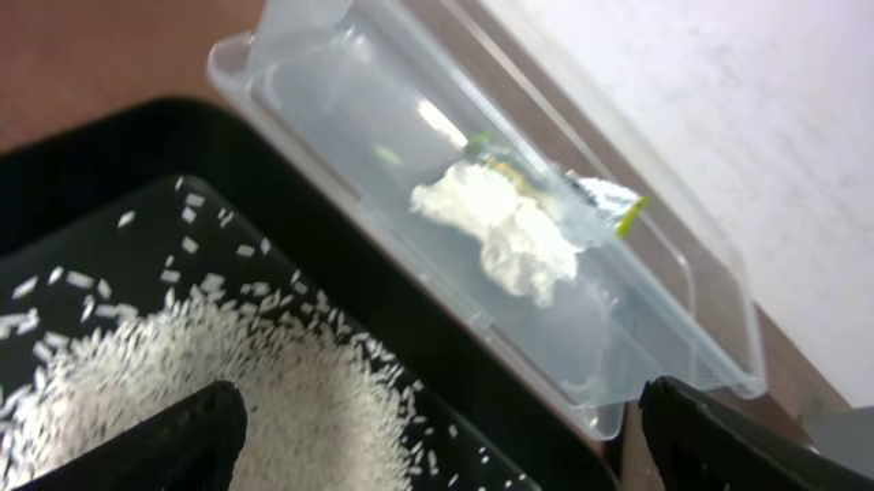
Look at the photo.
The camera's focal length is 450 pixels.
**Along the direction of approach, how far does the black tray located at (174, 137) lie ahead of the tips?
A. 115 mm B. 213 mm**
A

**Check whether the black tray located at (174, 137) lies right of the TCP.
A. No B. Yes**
A

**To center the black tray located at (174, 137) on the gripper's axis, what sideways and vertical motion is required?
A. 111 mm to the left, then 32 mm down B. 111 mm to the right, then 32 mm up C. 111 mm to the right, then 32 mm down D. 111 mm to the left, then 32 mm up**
D

